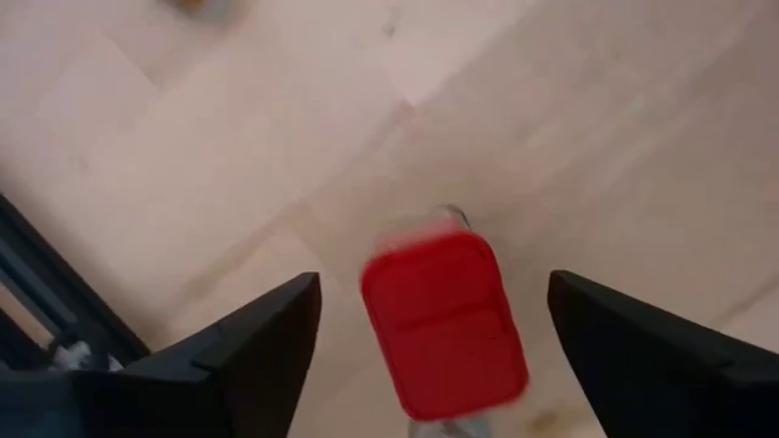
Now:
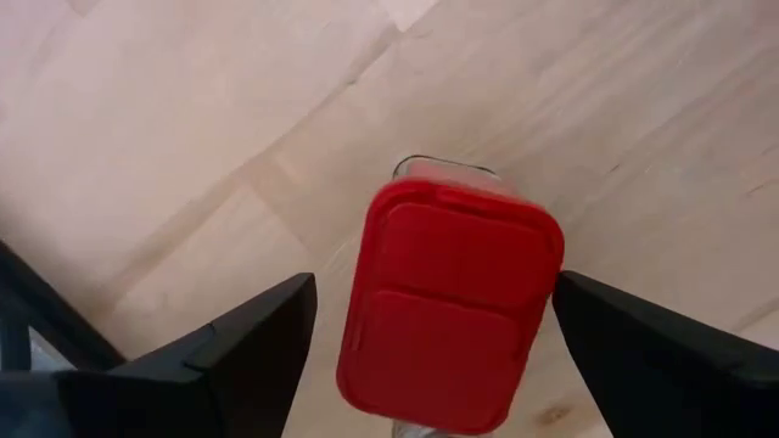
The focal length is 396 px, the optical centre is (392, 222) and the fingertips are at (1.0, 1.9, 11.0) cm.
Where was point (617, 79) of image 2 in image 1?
[583, 141]
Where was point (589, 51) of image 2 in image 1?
[560, 121]
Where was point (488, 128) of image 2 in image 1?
[484, 178]
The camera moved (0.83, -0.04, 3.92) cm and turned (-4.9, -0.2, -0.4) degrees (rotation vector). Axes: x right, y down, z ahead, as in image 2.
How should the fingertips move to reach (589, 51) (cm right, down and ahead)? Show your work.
Match in image 1: (560, 121)
Lens distortion: small
Corrected for the turn = (560, 121) rotated by (4.9, 0.2, 0.4) degrees = (567, 85)
Shift in y = 85 − 51 = 34 px
Pixels from centre = 85 − 222 = -137 px
Depth = (focal length × move down − pixels from centre × move ahead) / shift = (396 × (-0.04) − (-137) × 3.92) / 34 = (-15.84 − (-537.04)) / 34 = 521.2 / 34 = 15.3 cm
Right of the camera = (x − centre x) × depth / focal length = (589 − 392) × 15.3 / 396 = 7.6 cm
Down from the camera = (y − centre y) × depth / focal length = (51 − 222) × 15.3 / 396 = -6.6 cm
Offset = (right, down, depth) − fingertips = (7.6, -6.6, 15.3) − (1.0, 1.9, 11.0) = (6.6, -8.5, 4.3) cm
Between the fingers? no
